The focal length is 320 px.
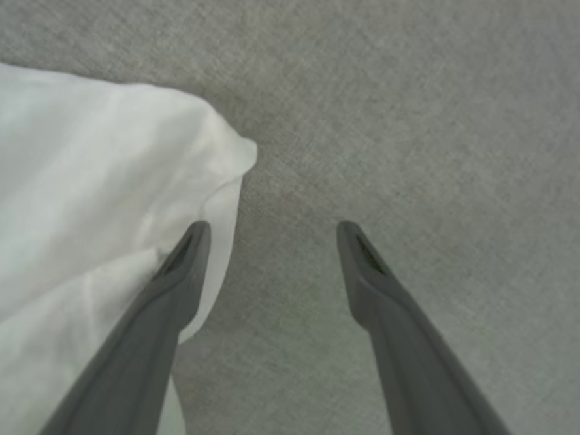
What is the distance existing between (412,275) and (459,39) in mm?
96

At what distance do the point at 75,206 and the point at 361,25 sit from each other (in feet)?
0.36

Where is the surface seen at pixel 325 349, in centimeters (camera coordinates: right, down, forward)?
(1.6, 5.8, 14.3)

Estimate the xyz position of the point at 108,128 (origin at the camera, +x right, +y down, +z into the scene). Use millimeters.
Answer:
(-55, -27, 92)

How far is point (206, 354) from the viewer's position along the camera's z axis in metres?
0.13

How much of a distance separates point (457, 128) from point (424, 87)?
0.074 ft

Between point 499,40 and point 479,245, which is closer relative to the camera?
point 499,40

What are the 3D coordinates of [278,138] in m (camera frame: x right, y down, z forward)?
(-0.004, -0.028, 0.111)

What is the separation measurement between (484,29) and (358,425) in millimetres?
188

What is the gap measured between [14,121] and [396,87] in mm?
125

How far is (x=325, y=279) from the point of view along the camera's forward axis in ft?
0.43

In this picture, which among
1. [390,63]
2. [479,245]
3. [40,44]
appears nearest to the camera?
[40,44]

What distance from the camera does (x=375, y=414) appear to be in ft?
0.54

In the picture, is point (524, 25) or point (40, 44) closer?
point (40, 44)

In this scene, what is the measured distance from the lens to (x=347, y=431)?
16.4cm

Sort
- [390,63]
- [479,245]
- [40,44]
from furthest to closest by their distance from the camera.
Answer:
1. [479,245]
2. [390,63]
3. [40,44]

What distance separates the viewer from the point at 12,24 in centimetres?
8.3

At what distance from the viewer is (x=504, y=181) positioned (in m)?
0.14

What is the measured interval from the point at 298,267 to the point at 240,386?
0.06 metres

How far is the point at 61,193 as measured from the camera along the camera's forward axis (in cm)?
9.2

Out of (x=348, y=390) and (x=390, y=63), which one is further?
(x=348, y=390)

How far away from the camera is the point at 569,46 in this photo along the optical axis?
0.453 ft

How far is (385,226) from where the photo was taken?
132 millimetres
